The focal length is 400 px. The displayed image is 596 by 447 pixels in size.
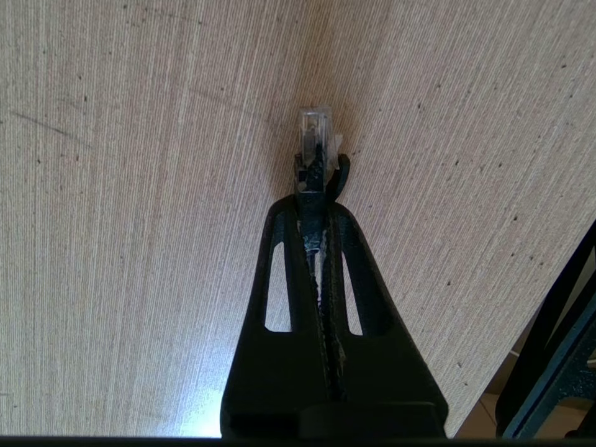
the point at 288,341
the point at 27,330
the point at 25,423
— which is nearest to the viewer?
the point at 288,341

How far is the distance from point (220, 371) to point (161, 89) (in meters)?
0.110

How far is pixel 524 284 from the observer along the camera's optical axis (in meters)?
0.155

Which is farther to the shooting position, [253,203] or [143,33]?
[253,203]

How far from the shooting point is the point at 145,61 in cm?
10.1

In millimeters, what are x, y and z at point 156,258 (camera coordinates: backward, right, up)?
(-131, -47, -12)

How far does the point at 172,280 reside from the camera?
0.136 meters

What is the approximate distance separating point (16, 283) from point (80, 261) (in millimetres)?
24

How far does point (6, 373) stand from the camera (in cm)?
14.8

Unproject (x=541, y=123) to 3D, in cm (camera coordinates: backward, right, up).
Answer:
(-12.5, 7.2, 3.0)

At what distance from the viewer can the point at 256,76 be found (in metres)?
0.107

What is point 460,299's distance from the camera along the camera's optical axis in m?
0.155

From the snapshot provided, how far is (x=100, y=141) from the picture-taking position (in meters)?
0.109

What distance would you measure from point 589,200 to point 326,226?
94 millimetres

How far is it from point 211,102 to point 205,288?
0.064 metres

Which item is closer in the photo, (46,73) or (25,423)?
(46,73)

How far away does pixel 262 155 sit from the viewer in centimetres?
11.8
